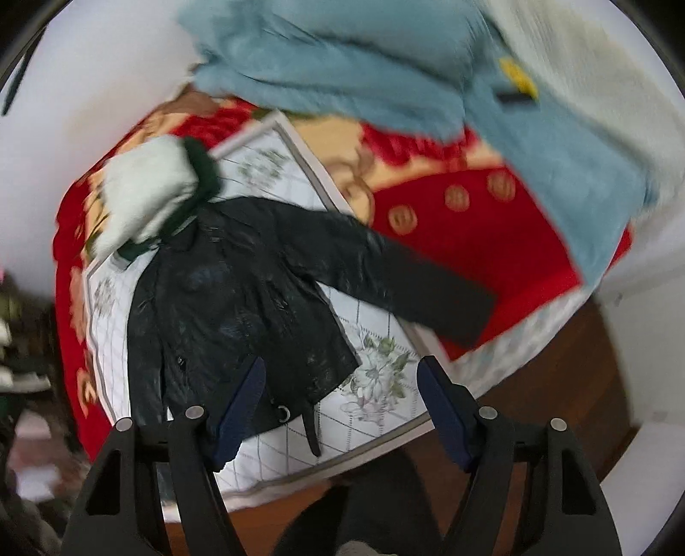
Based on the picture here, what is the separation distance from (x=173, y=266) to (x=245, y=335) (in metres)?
0.244

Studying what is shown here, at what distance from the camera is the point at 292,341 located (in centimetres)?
41.7

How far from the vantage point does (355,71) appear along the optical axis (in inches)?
16.83

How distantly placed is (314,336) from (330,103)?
21.36 inches

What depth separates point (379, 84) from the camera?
43.3cm

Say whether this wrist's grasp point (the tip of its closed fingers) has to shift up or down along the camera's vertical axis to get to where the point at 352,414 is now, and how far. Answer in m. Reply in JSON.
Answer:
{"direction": "down", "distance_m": 0.162}

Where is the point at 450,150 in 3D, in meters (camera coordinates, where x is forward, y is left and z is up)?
(0.490, -0.252, 0.314)

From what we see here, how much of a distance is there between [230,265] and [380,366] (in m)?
0.324

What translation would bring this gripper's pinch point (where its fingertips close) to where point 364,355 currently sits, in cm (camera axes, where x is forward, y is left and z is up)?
(27.9, -4.1, -6.8)

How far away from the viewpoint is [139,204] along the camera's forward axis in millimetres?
397

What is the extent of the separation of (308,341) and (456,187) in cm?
42.0

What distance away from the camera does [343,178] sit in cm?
50.4

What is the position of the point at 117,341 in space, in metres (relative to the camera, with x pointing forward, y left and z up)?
(0.470, 0.551, -0.130)

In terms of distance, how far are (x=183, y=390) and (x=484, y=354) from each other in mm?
550

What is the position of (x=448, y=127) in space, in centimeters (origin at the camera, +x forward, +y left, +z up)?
(46.9, -24.8, 36.7)

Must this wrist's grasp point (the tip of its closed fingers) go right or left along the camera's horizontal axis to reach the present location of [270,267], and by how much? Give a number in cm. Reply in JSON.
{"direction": "left", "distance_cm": 12.1}

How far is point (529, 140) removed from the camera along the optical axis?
0.440 metres

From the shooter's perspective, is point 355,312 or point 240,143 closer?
point 355,312

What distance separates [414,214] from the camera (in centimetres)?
46.6

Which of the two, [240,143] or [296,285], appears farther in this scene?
[240,143]

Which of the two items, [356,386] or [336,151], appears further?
[336,151]

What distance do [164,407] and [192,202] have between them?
1.390ft

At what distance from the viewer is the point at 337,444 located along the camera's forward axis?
374mm

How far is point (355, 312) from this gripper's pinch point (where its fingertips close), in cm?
30.2

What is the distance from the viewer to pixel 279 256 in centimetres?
45.7
